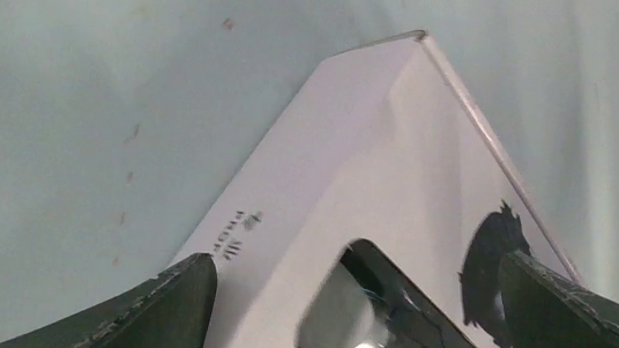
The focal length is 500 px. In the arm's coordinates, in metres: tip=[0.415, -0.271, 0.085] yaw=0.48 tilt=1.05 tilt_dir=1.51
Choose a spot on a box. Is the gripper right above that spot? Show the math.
Box: at (363, 224)
Spot straight below the gripper: (346, 264)
Error right in the picture ≈ 0.007 m
Error up in the picture ≈ 0.012 m
Picture right, in the arm's axes = (cos(yaw), sin(yaw)) = (cos(0.48), sin(0.48)) = (0.887, 0.462)
Picture up, in the arm's axes = (-sin(yaw), cos(yaw)) = (-0.462, 0.887)
Move = error right * picture right + error up * picture up = 0.007 * (0.887, 0.462) + 0.012 * (-0.462, 0.887) = (0.001, 0.014) m
Goal = tip + move = (0.415, -0.271) + (0.001, 0.014) = (0.416, -0.257) m
Length of the move = sqrt(0.001^2 + 0.014^2) = 0.014 m
Lined up (within 0.02 m)? 0.014 < 0.02, so yes
